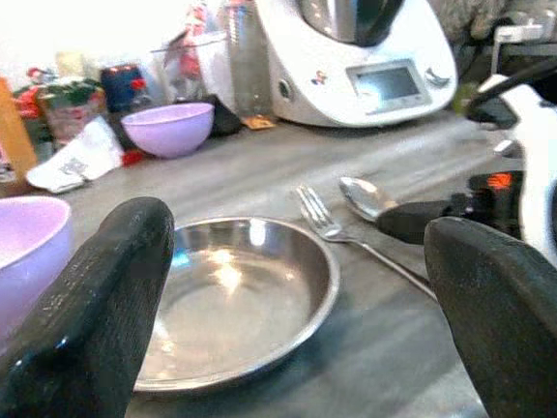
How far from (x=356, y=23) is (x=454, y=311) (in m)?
0.612

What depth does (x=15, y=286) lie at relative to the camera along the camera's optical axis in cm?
21.8

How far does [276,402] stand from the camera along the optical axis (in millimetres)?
190

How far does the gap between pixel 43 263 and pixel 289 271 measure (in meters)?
0.152

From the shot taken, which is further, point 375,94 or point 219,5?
point 219,5

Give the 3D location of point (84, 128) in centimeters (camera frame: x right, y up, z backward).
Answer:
(-28.7, 12.0, -57.2)

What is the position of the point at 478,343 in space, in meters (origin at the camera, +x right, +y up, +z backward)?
(0.040, -0.027, -0.080)

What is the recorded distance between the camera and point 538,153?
0.216 metres

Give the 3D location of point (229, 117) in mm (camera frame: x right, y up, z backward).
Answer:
(-86, 161, -685)

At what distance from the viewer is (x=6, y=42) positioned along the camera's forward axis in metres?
0.603

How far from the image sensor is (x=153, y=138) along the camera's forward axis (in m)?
0.563

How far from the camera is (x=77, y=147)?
1.863 feet

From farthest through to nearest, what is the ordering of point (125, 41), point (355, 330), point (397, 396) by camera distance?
1. point (125, 41)
2. point (355, 330)
3. point (397, 396)

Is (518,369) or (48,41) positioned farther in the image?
(48,41)

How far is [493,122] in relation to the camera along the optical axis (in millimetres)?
244

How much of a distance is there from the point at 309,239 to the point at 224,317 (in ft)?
0.244

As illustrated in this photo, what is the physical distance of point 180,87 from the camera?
27.54 inches

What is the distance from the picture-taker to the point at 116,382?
69 millimetres

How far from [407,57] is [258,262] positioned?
498 millimetres

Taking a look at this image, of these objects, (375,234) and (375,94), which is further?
(375,94)

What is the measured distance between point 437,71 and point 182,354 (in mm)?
587

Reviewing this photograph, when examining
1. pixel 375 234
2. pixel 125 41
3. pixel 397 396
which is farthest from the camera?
pixel 125 41

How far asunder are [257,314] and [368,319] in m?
0.067
